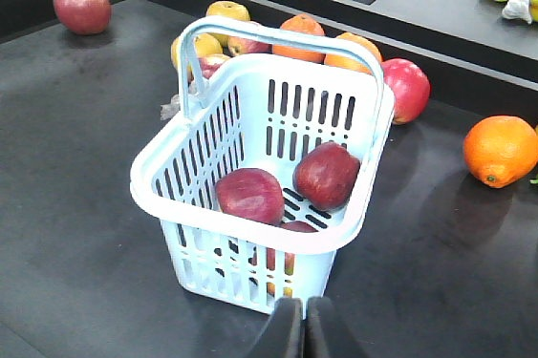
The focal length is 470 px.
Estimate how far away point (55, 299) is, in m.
0.471
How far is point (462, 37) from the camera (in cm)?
83.4
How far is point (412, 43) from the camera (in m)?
0.882
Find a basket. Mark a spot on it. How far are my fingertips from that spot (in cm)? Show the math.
Where the fingertips would meet: pixel (305, 332), depth ≈ 12.0 cm
Basket: pixel (269, 107), depth ≈ 60.6 cm
Forward = object depth - fingertip depth = 60.6 - 12.0 = 48.6 cm
Right of the fingertips ≈ -4.6 cm
Down from the fingertips ≈ -16.9 cm
Distance = sqrt(forward^2 + right^2 + down^2) = sqrt(48.6^2 + (-4.6)^2 + (-16.9)^2) = 51.7 cm
